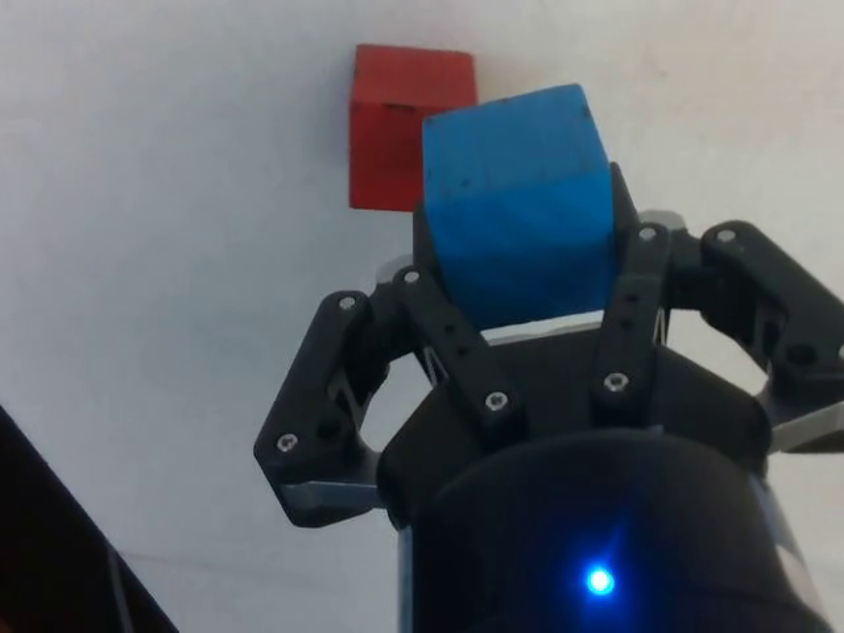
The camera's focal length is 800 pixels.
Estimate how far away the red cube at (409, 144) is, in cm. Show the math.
Actual span ≈ 6.8 cm
Opposite edges: (405, 212), (417, 48)
Apparent span = √((417 − 405)² + (212 − 48)²) = 164 px
Depth = focal length × actual span / apparent span = 800 × 6.8 / 164 = 33.2 cm
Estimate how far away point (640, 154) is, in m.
0.369
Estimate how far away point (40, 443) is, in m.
0.527
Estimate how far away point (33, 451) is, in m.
0.532
